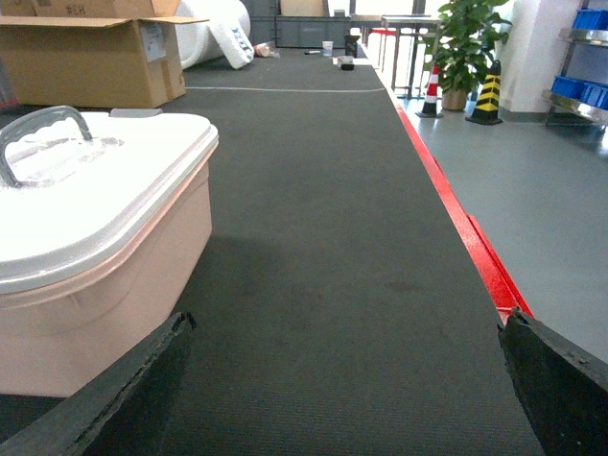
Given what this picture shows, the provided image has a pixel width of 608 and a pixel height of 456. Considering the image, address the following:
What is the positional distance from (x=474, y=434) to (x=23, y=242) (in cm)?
34.8

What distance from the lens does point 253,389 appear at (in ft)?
1.098

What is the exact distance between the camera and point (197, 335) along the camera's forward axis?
1.270 ft

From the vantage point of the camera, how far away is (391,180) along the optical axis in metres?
0.738

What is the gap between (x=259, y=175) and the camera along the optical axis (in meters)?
0.762

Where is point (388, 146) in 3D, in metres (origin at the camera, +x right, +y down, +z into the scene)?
(0.201, -0.193, 0.910)

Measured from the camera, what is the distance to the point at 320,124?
1.072 m

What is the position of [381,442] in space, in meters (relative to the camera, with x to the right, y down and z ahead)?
(0.060, 0.168, 0.295)

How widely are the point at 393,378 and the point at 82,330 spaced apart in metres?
0.255

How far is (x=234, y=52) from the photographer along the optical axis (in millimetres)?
1904

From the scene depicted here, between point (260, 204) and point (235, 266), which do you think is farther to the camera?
point (260, 204)

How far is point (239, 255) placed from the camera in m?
0.510

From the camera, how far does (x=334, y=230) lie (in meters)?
0.569

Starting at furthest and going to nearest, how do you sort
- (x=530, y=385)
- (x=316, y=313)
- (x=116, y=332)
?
(x=316, y=313) → (x=116, y=332) → (x=530, y=385)

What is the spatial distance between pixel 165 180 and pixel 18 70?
47.99 inches

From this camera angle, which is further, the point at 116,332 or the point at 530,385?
the point at 116,332

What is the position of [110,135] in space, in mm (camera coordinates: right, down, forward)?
(-206, -98, 414)

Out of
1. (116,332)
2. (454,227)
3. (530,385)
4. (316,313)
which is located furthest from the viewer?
(454,227)

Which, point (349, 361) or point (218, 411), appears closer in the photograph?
point (218, 411)

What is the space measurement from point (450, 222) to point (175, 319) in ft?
1.839

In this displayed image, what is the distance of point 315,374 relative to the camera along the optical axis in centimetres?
34.7

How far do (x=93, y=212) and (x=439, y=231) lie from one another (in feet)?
1.502
